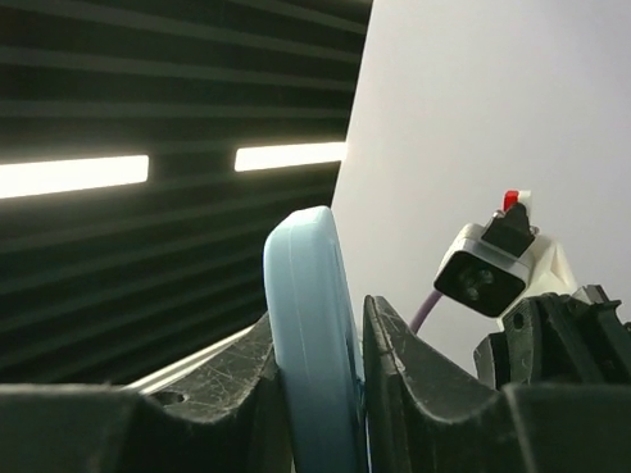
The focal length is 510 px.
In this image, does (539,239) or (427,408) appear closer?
(427,408)

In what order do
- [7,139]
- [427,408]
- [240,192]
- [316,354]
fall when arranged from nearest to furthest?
[427,408] → [316,354] → [7,139] → [240,192]

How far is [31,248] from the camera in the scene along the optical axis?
211.3 centimetres

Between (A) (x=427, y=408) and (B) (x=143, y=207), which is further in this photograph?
(B) (x=143, y=207)

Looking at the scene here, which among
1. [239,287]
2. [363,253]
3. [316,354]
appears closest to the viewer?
[316,354]

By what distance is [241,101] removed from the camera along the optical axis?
2422mm

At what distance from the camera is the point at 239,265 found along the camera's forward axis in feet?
10.00

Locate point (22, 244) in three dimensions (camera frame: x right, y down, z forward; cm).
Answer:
(-118.0, 3.1, 208.8)

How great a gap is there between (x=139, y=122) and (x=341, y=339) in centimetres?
221.5

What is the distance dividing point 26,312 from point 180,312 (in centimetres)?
82.9

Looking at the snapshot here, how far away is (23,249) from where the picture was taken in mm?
2100

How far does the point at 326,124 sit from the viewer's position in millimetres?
2933

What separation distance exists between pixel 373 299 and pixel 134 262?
8.405 ft

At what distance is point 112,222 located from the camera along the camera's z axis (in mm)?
2323

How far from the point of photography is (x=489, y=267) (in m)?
0.26

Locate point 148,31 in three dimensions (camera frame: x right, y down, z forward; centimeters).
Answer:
(-63.2, -77.6, 193.9)

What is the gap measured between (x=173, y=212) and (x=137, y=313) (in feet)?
1.96

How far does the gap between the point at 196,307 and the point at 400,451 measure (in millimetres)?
3015

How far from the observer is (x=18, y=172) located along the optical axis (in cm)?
189.8

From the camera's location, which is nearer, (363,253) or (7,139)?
(363,253)

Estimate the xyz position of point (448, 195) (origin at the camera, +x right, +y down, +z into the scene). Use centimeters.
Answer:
(20.4, -6.3, 76.5)

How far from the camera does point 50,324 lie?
2.40 m

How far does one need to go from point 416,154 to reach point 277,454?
72.9cm
